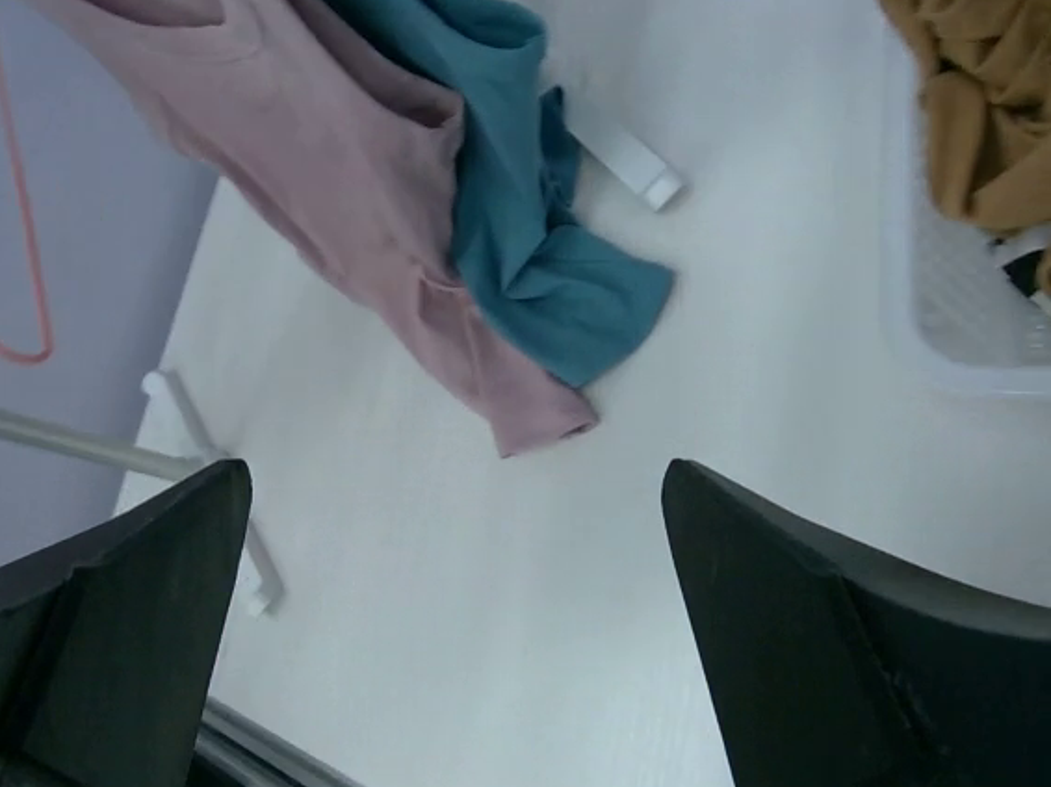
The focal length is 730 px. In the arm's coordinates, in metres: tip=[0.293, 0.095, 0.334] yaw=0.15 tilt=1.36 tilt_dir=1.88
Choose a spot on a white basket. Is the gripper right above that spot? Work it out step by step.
White basket: pixel (962, 323)
Spot straight below the gripper: (824, 615)
Gap right in the image ~ 0.098 m
Gap up in the image ~ 0.121 m
Image right, in the arm's axes = (cos(yaw), sin(yaw)) = (cos(0.15), sin(0.15)) = (0.989, 0.149)
Image up, in the arm's axes = (-sin(yaw), cos(yaw)) = (-0.149, 0.989)
Move = gap right * image right + gap up * image up = 0.098 * (0.989, 0.149) + 0.121 * (-0.149, 0.989) = (0.079, 0.134) m
Goal = tip + move = (0.293, 0.095) + (0.079, 0.134) = (0.372, 0.229) m
Length of the move = sqrt(0.079**2 + 0.134**2) = 0.156 m
Lined up (within 0.02 m)? 0.156 >= 0.02, so no
